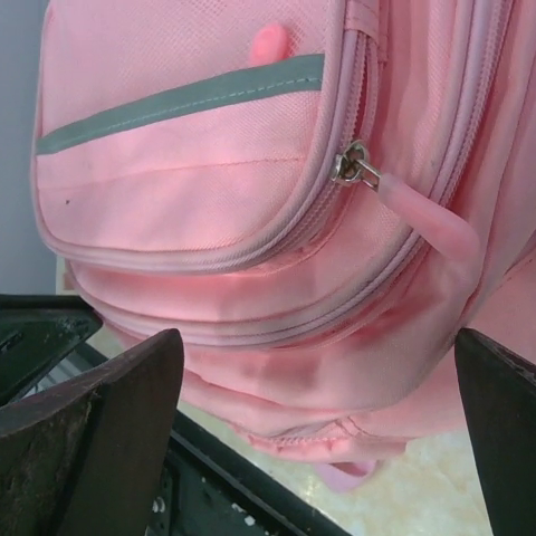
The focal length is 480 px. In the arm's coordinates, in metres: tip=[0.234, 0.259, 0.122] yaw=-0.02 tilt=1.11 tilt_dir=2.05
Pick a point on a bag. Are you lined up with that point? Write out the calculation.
Bag: at (194, 212)
Spot straight below the gripper: (324, 337)
Gap right in the picture ≈ -0.037 m
Gap up in the picture ≈ 0.040 m
Picture right, in the arm's axes = (cos(yaw), sin(yaw)) = (cos(-0.02), sin(-0.02)) = (1.000, -0.020)
Picture up, in the arm's axes = (-sin(yaw), cos(yaw)) = (0.020, 1.000)
Move = gap right * picture right + gap up * picture up = -0.037 * (1.000, -0.020) + 0.040 * (0.020, 1.000) = (-0.036, 0.041) m
Target = tip + move = (0.234, 0.259) + (-0.036, 0.041) = (0.198, 0.300) m
Length of the move = sqrt((-0.036)^2 + 0.041^2) = 0.055 m
Lined up (within 0.02 m)? 0.055 >= 0.02, so no
